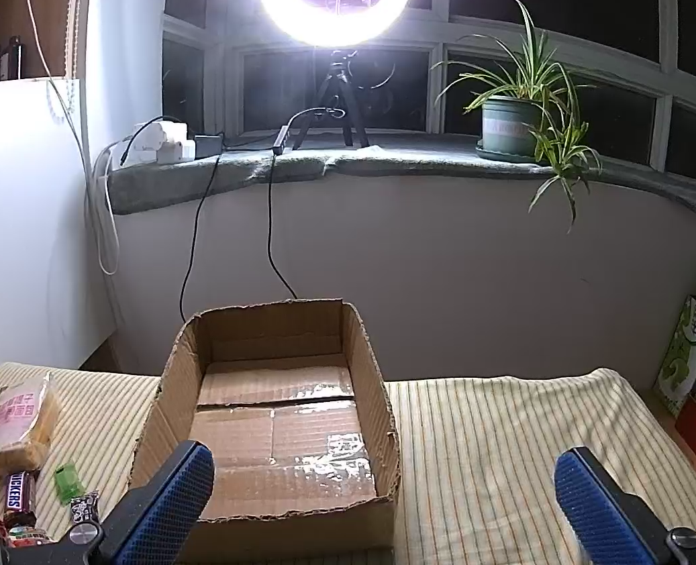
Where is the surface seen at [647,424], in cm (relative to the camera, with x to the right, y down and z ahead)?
(28.3, 12.8, 29.9)

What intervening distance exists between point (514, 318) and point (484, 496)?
1.582 ft

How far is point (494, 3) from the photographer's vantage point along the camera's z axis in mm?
1103

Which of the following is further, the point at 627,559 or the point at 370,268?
the point at 370,268

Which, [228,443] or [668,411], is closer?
[228,443]

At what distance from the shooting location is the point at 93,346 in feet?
2.291

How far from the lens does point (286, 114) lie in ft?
4.443

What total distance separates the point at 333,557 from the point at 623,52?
5.422 feet

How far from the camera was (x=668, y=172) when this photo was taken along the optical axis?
1197mm

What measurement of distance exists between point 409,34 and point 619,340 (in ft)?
3.530

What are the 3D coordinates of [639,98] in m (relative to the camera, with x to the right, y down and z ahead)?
(1.054, -0.728, 1.148)

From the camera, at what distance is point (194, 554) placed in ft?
0.680

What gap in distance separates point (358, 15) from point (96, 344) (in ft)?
2.595

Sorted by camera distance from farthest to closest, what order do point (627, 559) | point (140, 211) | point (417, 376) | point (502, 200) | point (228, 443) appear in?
point (417, 376)
point (140, 211)
point (502, 200)
point (228, 443)
point (627, 559)

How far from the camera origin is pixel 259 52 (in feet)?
4.138

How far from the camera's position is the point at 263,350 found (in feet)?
1.431

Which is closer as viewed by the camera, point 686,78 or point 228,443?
point 228,443

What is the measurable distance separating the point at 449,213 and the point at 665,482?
19.43 inches

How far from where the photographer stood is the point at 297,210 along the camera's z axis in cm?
65.1

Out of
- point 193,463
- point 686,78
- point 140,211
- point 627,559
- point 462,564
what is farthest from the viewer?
point 686,78

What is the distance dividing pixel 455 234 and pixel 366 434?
41.7 centimetres

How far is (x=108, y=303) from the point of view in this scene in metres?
0.748

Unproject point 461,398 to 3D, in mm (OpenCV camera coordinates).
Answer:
(107, 109, 371)
